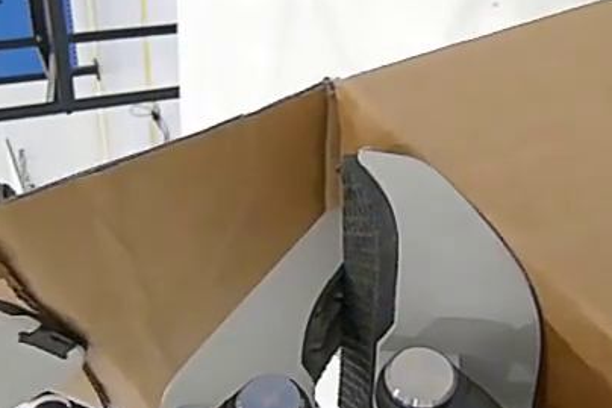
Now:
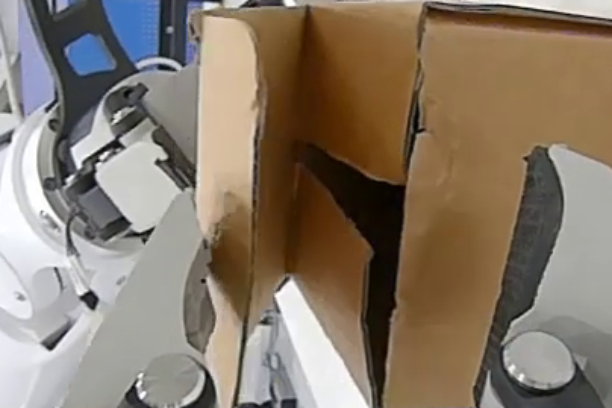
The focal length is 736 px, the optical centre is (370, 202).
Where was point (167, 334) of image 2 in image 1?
moved
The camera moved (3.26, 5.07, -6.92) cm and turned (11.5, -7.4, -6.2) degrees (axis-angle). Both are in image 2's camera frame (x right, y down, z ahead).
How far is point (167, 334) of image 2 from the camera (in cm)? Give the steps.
Match in image 1: it moved, so can't triangulate
Estimated depth ≈ 9.8 cm
